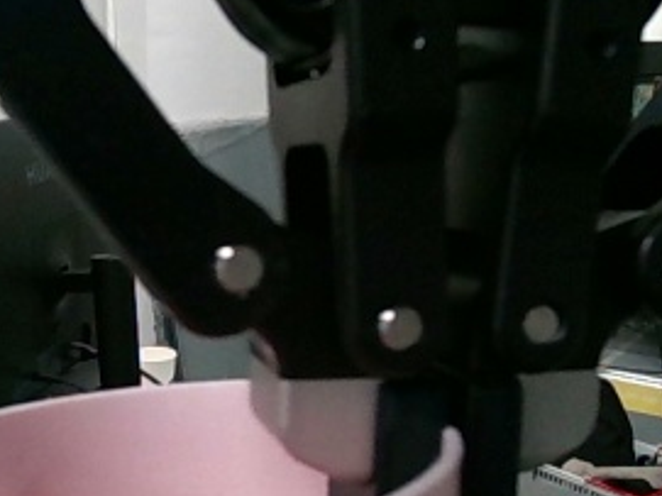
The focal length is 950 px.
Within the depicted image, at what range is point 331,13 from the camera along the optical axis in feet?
0.340

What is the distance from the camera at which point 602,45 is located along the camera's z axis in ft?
0.366

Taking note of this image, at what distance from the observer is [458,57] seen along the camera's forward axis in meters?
0.105

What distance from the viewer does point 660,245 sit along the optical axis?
12.2 centimetres

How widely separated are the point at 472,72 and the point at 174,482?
0.238 feet

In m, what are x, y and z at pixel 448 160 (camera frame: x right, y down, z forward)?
(0.014, -0.011, 0.120)

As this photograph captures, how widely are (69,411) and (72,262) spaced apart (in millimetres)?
851

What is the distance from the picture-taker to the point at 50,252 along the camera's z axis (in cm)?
90.7

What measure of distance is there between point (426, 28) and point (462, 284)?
3.2 cm

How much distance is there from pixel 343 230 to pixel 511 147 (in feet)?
0.077

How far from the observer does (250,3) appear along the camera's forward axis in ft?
0.348

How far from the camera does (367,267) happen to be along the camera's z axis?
0.351 ft

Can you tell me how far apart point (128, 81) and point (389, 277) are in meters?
0.036

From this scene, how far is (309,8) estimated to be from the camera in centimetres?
10.4

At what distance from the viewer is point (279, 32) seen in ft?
0.348

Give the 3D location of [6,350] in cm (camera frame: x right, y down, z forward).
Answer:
(-29.4, 9.3, 83.3)

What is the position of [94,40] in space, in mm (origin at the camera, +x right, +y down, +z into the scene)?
(-24, -21, 95)

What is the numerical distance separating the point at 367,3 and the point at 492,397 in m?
0.049
